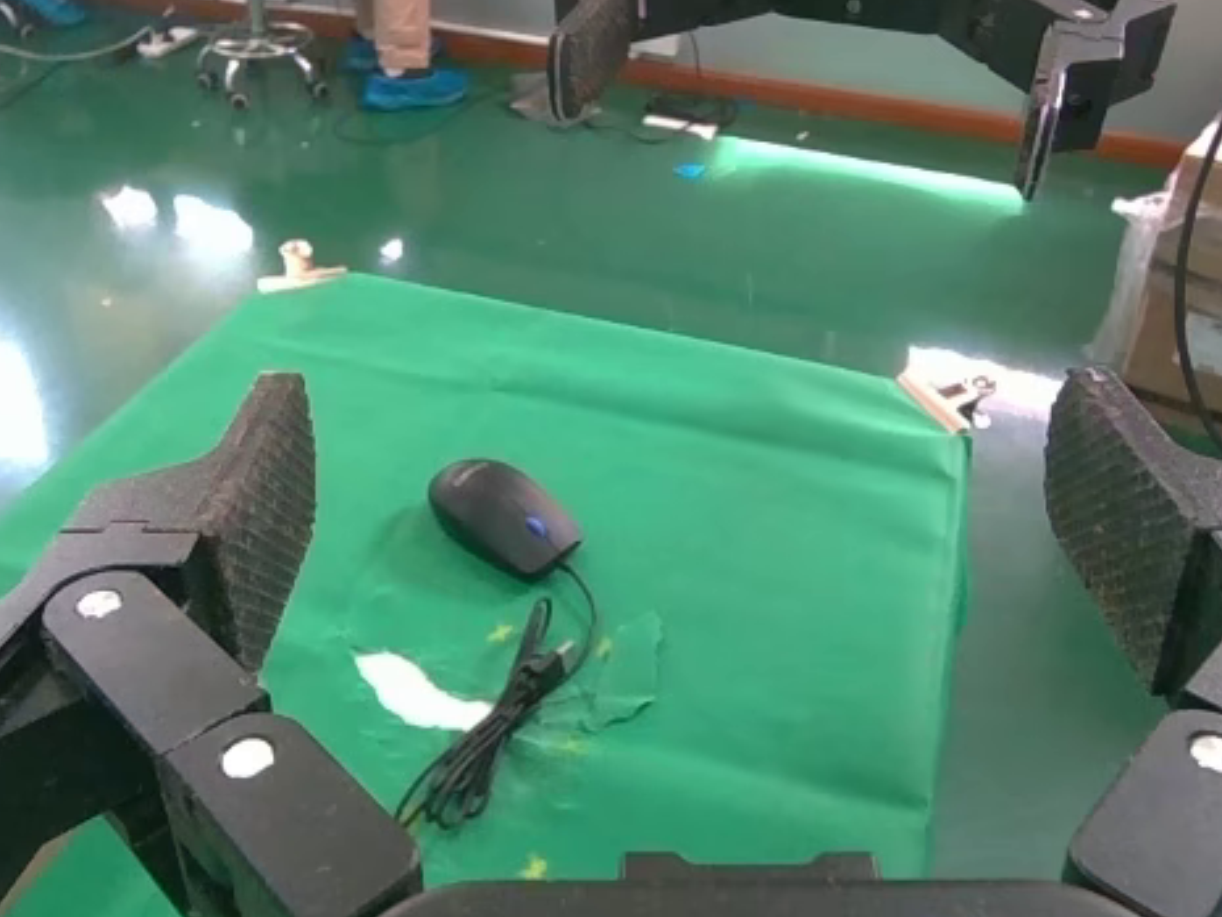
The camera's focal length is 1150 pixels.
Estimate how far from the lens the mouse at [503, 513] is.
68.6 centimeters
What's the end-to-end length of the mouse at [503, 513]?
8.9 centimeters
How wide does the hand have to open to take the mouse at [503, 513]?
5.9 centimeters
